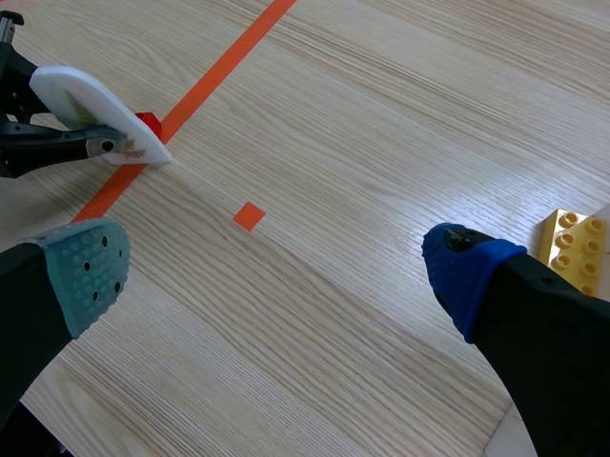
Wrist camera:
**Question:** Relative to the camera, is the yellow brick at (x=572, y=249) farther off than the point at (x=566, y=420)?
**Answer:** Yes

